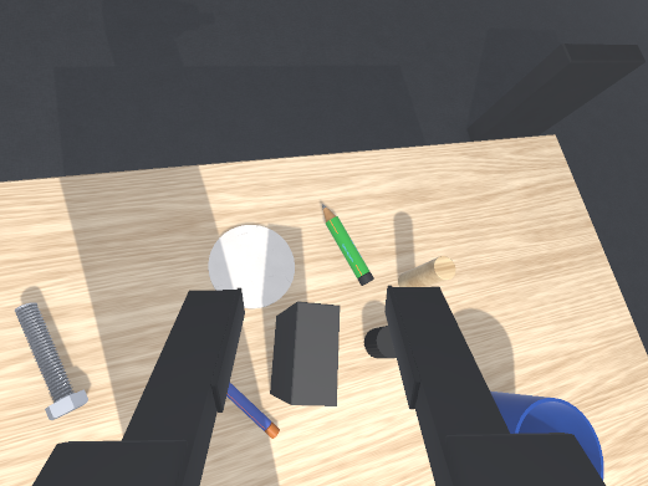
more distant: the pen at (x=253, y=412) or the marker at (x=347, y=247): the marker
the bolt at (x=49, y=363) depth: 28.9 centimeters
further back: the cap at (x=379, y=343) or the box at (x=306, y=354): the cap
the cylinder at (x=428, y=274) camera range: 36.2 centimeters
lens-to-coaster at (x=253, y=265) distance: 37.4 centimeters
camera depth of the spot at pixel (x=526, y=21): 170.9 centimeters
